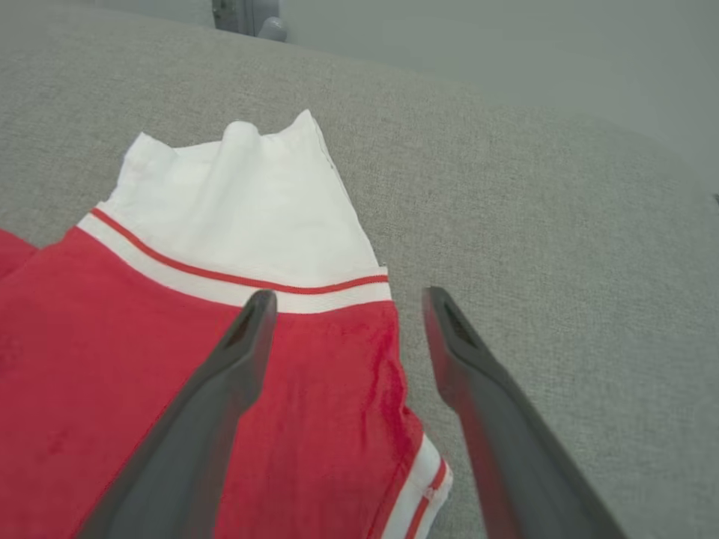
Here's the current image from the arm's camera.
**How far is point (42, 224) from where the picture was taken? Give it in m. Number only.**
0.174

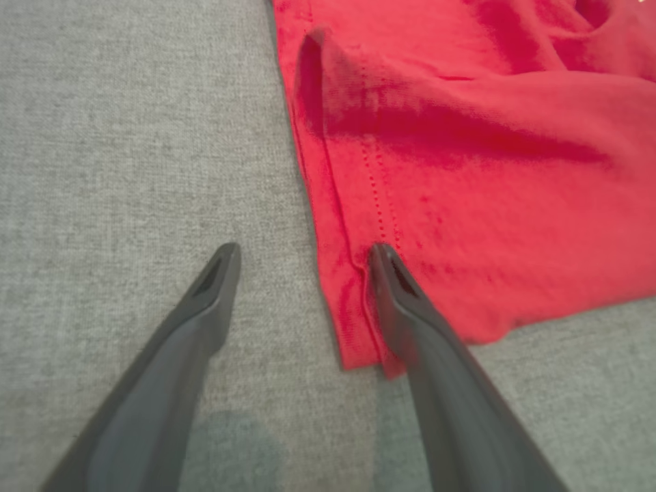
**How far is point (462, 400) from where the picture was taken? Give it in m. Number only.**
0.065

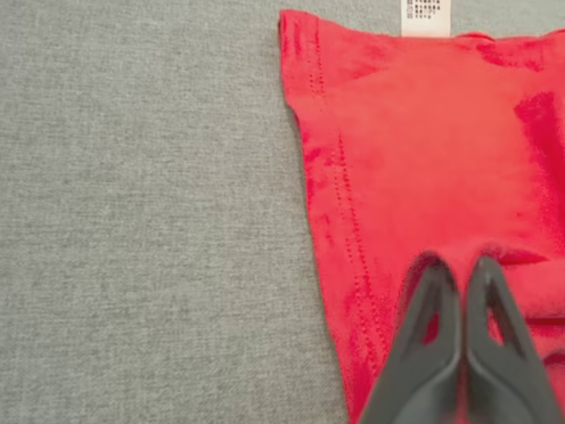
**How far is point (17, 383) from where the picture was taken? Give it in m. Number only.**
0.167

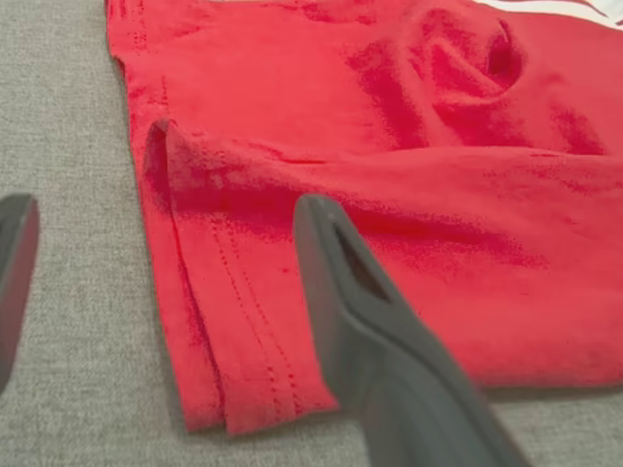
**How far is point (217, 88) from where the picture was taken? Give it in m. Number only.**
0.262

